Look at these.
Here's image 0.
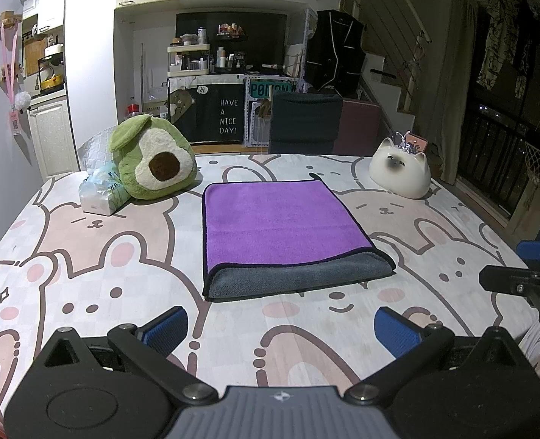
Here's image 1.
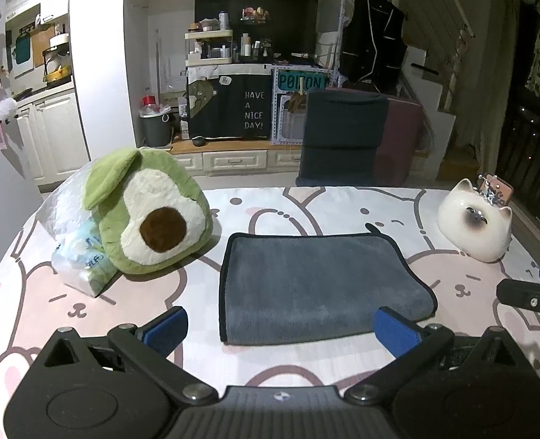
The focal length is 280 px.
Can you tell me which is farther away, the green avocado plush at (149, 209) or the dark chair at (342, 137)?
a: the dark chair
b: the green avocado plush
a
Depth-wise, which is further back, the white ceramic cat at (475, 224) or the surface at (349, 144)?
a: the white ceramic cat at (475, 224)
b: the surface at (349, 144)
b
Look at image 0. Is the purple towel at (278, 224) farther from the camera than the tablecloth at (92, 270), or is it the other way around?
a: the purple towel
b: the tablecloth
a
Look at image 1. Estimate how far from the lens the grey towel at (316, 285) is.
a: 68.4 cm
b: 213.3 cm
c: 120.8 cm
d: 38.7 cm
d
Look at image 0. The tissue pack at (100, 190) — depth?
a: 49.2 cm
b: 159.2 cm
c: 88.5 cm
a
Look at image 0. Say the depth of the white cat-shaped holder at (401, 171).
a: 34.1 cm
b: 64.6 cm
b
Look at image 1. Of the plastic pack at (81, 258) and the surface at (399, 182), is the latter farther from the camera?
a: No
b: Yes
b
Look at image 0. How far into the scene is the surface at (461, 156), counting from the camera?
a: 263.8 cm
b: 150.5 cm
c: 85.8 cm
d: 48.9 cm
a
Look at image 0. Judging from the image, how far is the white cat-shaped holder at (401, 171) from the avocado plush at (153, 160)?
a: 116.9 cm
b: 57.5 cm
b
